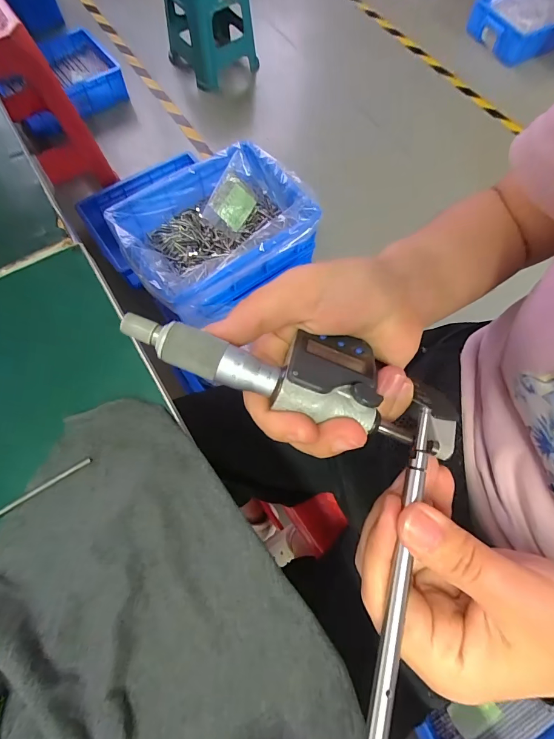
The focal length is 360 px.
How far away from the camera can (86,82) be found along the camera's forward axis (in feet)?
3.673

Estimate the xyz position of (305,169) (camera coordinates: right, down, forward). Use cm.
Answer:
(11.3, -78.4, 142.0)

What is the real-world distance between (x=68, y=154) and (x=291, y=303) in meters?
1.150

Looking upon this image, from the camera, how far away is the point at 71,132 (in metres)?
0.947

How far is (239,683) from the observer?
0.579 ft

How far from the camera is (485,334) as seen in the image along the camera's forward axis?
34.0 centimetres

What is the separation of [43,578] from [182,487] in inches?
3.16

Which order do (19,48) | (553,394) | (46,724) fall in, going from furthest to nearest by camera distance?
(19,48) → (553,394) → (46,724)

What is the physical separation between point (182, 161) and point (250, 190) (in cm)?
34.8

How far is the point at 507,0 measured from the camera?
1.306m

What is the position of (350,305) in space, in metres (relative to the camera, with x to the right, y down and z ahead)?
(0.034, -0.030, 0.168)

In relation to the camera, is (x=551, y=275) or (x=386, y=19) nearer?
(x=551, y=275)

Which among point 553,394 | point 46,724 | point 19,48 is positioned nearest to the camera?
point 46,724

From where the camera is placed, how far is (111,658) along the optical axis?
16.9 centimetres

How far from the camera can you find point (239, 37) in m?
1.252

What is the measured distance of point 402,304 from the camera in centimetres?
18.5

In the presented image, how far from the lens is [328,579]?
0.484 m

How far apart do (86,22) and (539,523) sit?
6.266 ft

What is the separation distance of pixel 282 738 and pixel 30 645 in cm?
12.6

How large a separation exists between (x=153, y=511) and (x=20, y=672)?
82 millimetres

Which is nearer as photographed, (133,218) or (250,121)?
(133,218)

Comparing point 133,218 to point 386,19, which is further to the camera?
point 386,19

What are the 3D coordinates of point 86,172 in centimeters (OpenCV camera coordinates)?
(-55.5, -57.3, 105.3)
